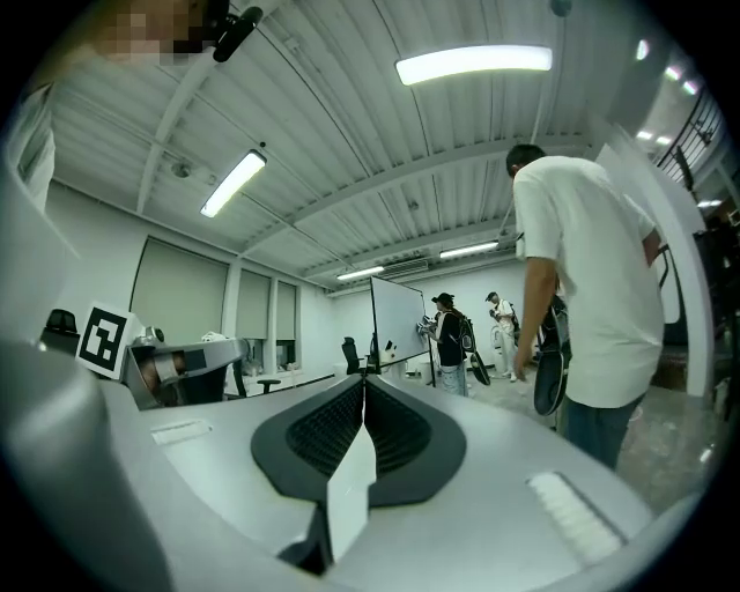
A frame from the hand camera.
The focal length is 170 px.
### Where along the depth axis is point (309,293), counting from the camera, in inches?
I'd say 178.8 in.

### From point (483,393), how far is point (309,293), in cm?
About 440.0 cm.

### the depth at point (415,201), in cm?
Its depth is about 227.1 cm.

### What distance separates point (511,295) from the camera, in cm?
The depth is 338.9 cm.

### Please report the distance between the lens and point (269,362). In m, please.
It's 3.199 m away.

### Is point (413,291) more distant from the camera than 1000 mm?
Yes

